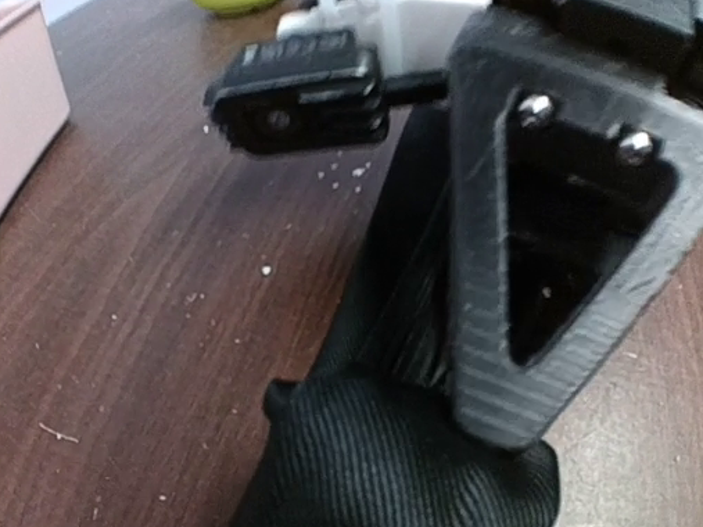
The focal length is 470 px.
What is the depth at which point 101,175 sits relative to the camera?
0.210 m

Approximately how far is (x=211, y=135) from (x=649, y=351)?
21.2 cm

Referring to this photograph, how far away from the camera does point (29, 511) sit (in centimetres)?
10.3

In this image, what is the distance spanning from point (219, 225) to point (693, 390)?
17.9 centimetres

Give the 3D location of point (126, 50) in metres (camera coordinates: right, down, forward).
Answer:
(-0.189, -0.180, 0.336)

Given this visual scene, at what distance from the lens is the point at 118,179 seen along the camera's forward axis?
20.5 cm

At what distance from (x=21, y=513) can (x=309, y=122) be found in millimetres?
148

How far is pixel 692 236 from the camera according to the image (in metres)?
0.069

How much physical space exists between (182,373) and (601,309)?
116 mm

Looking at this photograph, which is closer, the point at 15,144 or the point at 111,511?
the point at 111,511

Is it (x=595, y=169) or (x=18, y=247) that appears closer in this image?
(x=595, y=169)

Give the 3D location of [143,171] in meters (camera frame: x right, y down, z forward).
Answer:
(-0.100, -0.045, 0.208)

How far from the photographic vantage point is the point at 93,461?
0.115m

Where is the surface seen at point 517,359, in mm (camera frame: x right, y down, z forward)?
(29, 17, 77)

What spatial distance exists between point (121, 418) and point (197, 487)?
0.112 feet

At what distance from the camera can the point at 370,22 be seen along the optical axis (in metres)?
0.125

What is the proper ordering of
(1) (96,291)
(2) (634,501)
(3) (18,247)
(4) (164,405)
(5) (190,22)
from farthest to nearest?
(5) (190,22) > (3) (18,247) > (1) (96,291) > (4) (164,405) > (2) (634,501)

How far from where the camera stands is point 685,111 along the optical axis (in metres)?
0.072

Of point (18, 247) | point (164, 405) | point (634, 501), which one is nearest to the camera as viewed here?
point (634, 501)

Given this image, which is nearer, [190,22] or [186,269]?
[186,269]

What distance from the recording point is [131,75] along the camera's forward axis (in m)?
0.294

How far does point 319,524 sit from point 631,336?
0.388ft

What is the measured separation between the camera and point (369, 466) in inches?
2.70
